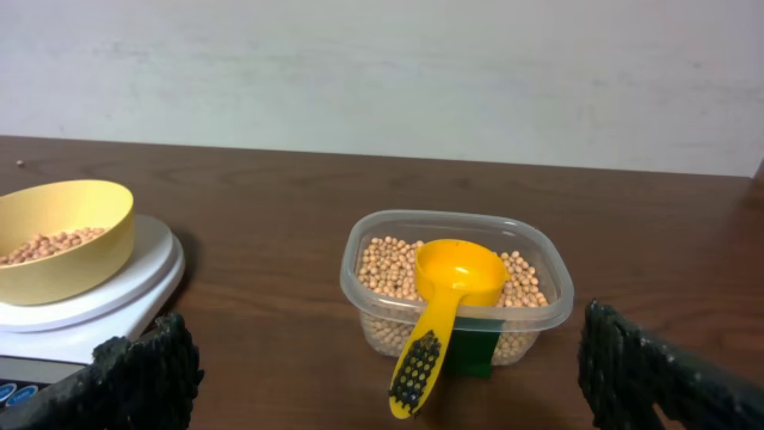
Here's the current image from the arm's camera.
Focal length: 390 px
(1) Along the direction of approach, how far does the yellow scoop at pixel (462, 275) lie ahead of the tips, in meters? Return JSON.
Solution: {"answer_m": 0.168}
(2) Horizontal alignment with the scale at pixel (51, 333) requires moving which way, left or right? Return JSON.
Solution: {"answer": "left"}
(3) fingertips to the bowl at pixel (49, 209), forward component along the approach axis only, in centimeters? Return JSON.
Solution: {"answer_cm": 22.5}
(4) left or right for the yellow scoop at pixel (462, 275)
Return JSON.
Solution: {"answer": "right"}
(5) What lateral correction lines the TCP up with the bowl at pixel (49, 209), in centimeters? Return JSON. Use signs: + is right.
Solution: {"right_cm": -28.2}
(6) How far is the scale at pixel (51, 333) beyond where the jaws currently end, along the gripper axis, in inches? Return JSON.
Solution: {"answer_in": 5.4}
